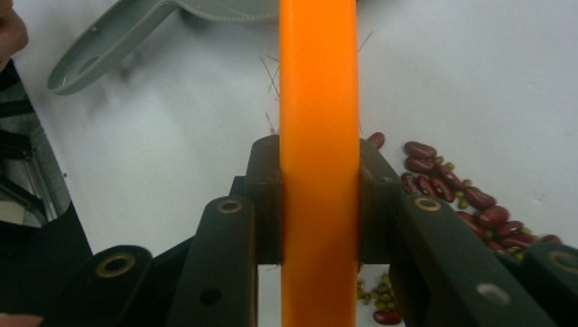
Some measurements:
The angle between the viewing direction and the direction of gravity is 19 degrees.
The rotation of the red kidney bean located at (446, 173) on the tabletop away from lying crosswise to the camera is 52 degrees.
